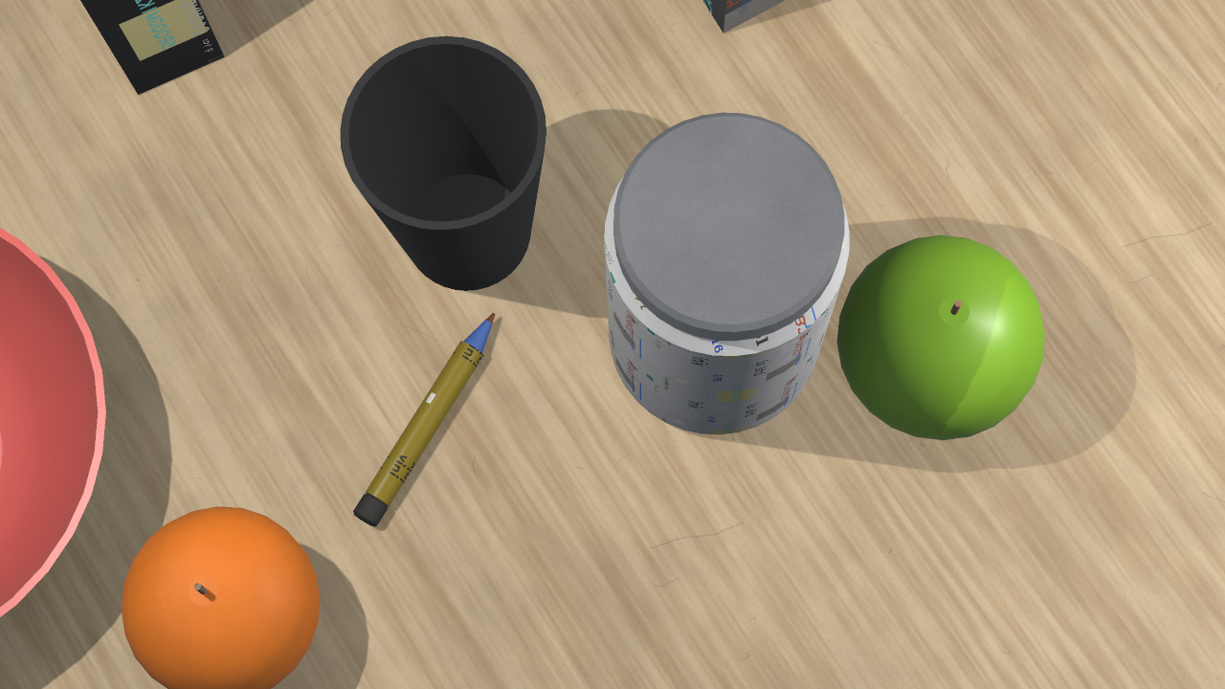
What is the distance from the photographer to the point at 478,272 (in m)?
0.80

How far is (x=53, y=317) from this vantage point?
0.80 m

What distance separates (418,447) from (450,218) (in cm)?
9.6

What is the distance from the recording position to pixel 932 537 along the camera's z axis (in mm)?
803

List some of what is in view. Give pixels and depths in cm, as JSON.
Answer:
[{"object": "jar", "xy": [723, 271], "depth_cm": 68.2}, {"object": "cup", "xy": [449, 156], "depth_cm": 82.4}]

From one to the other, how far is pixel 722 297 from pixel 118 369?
0.27 meters

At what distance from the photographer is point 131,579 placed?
2.457 ft

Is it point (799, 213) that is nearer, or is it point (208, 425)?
point (799, 213)

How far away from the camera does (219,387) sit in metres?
0.82

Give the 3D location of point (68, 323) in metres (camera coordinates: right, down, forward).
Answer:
(-0.205, -0.008, 0.786)

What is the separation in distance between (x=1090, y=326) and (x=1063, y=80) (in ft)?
0.34

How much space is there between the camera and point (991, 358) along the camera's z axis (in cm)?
75.3

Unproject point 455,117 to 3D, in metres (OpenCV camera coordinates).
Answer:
(-0.060, -0.087, 0.794)

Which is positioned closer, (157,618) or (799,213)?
(799,213)

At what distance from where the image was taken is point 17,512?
2.634 feet

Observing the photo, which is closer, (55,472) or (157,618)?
(157,618)

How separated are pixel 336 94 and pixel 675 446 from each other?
0.20 meters

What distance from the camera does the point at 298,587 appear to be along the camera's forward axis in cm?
75.1
